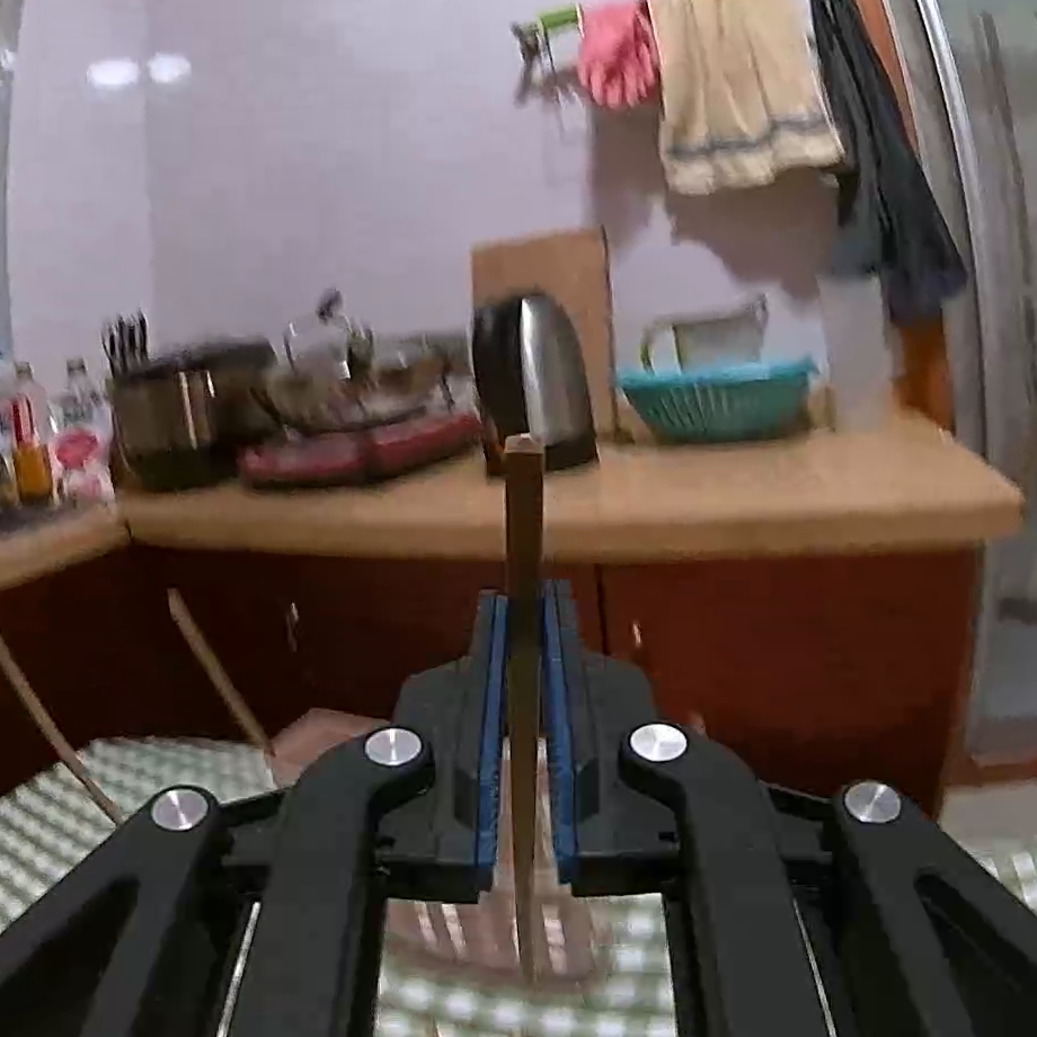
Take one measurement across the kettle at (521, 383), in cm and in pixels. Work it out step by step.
True span ≈ 13.9 cm
Edge pixels: (476, 390), (585, 374)
Span in the image = √((585 - 476)² + (390 - 374)²) = 110 px
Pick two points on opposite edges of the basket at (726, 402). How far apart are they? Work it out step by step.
True span ≈ 23.9 cm
Edge pixels: (634, 408), (806, 396)
Span in the image = √((806 - 634)² + (408 - 396)²) = 172 px
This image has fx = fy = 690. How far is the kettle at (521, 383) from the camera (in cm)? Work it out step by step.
Depth = focal length · true span / span in the image = 690 · 13.9 / 110 = 87.2 cm
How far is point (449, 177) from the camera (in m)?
1.265
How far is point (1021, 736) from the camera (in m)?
1.166
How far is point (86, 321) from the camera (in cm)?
141.9
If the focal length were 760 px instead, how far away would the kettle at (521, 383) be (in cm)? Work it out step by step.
Depth = focal length · true span / span in the image = 760 · 13.9 / 110 = 96.0 cm
